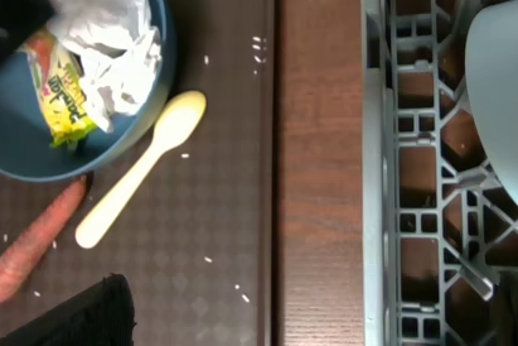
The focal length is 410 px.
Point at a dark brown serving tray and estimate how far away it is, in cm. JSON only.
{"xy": [187, 243], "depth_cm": 32.1}
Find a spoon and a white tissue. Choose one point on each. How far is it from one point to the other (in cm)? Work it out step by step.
Spoon: pixel (180, 115), depth ≈ 32.5 cm
White tissue: pixel (102, 28), depth ≈ 30.5 cm
Offset across the image ≈ 8.2 cm
Depth offset = 32.5 − 30.5 = 2.0 cm
Total distance = √(offset across the image² + depth offset²) = √(8.2² + 2.0²) = 8.4 cm
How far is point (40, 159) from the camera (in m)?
0.333
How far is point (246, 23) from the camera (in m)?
0.328
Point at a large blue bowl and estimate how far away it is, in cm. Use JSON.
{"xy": [1, 123], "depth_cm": 34.3}
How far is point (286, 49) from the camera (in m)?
0.321
